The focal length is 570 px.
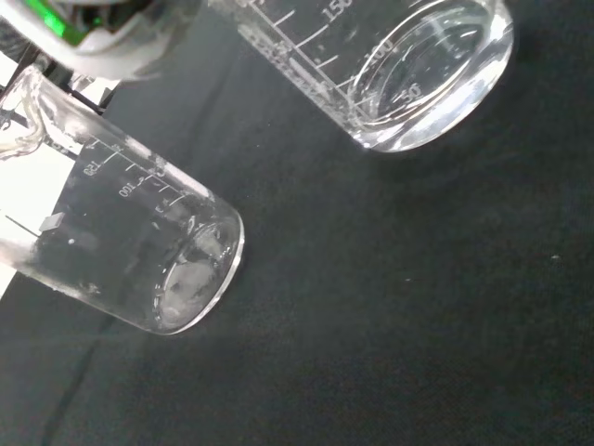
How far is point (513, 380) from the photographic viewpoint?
121mm

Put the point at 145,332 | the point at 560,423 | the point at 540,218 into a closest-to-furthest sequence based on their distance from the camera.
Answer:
the point at 560,423, the point at 540,218, the point at 145,332

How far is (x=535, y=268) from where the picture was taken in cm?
13.1

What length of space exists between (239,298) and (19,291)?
28.9 cm

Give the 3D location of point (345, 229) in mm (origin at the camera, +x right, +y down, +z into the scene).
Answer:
(15, 2, 190)

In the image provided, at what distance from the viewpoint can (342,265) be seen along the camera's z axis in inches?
7.12

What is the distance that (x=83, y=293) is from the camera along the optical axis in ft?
0.680

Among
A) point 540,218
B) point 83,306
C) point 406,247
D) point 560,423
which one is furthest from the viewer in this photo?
point 83,306

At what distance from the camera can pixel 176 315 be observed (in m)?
0.224

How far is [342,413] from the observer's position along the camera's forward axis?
149 mm

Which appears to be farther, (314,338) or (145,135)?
(145,135)

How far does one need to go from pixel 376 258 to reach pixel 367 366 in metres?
0.034

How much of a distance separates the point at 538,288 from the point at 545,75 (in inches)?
2.66

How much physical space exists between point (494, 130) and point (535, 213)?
35 mm

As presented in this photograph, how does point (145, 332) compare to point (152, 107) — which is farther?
point (152, 107)

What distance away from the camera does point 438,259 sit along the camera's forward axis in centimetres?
15.3

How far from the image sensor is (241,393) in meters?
0.183

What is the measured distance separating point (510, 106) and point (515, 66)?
0.63 inches

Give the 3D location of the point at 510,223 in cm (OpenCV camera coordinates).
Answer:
(5.3, 0.0, 14.3)

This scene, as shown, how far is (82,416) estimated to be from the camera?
9.89 inches

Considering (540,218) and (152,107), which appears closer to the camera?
(540,218)

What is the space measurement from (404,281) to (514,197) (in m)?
0.037

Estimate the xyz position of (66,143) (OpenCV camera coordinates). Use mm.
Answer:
(-76, -26, 186)
